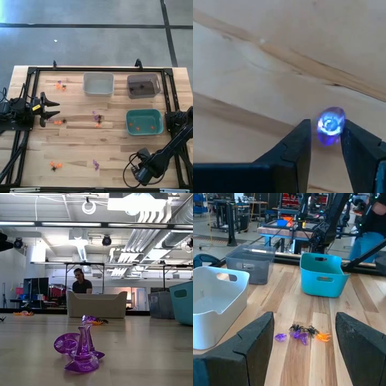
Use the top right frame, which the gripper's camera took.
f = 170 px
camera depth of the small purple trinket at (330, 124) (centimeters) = 10
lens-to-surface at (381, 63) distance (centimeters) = 9
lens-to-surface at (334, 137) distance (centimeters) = 10
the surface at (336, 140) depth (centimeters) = 11
